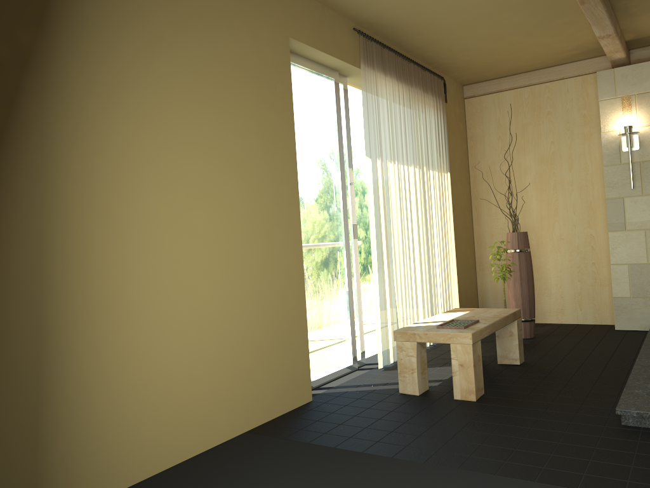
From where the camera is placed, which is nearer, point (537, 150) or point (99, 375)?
point (99, 375)

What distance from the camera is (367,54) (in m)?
4.40

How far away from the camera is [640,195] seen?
5117mm

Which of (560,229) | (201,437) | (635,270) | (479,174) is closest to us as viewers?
(201,437)

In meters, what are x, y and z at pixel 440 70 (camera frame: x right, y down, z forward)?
(1.18, -1.67, 5.72)

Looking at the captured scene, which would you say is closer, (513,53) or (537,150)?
(513,53)

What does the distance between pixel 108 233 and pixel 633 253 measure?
4.66m

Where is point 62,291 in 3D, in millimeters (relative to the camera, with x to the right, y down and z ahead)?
(-1032, 222, 2212)

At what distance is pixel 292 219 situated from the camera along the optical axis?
3501 millimetres

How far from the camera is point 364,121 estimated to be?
428cm

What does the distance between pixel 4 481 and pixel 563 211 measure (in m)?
5.34

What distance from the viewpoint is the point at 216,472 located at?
2.51 m

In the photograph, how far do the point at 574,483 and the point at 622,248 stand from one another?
11.9 feet

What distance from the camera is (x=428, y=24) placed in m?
4.45

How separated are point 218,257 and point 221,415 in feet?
2.65

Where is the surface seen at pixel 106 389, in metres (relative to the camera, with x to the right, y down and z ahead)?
(-0.91, 0.64, 2.35)

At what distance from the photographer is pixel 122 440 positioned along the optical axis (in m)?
2.40

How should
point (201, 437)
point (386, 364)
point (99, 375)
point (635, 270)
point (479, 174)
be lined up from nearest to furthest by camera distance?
1. point (99, 375)
2. point (201, 437)
3. point (386, 364)
4. point (635, 270)
5. point (479, 174)

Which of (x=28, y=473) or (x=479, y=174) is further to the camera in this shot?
(x=479, y=174)

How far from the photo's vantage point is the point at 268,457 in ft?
8.69

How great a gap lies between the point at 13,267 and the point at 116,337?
53 cm

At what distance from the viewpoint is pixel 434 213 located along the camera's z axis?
5288 mm

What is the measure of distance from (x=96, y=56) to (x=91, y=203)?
636 millimetres
